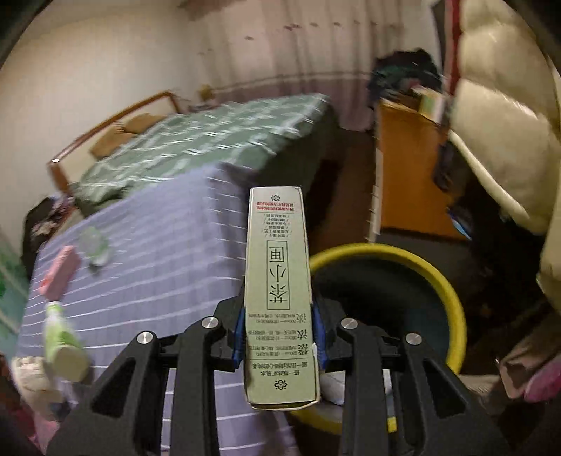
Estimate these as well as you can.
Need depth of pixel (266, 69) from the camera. 227.5 cm
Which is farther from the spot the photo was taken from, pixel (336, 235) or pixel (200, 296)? pixel (336, 235)
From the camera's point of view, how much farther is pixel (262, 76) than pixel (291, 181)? 127.6 cm
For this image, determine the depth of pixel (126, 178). 106.8 cm
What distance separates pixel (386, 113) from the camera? 112.2 cm
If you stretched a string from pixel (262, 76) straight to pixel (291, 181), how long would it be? 222.3 cm
